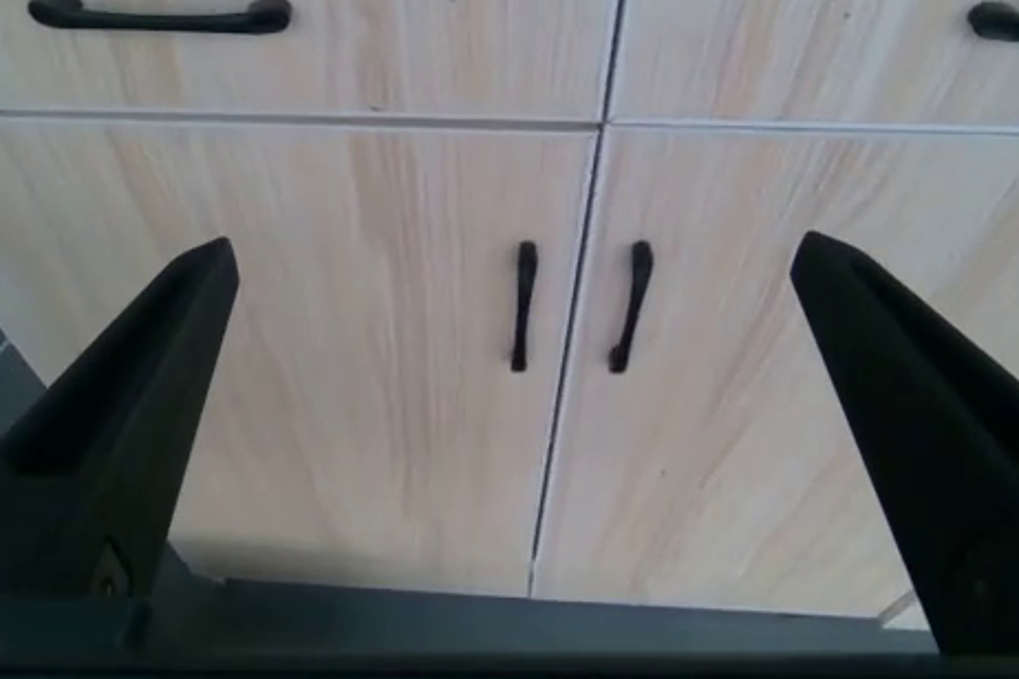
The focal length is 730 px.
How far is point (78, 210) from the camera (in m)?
0.471
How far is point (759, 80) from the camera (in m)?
0.388
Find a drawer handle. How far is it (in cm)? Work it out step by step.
Position in the image: (162, 23)
Edges: (27, 9), (289, 17)
Size in the image = √((289 − 27)² + (17 − 9)²) = 262 px
Actual size ≈ 13.2 cm
Distance = focal length × actual size / size in the image = 730 × 13.2 / 262 = 36.8 cm
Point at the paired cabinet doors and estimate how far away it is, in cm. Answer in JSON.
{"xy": [424, 400], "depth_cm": 60.9}
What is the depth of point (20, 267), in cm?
51.8
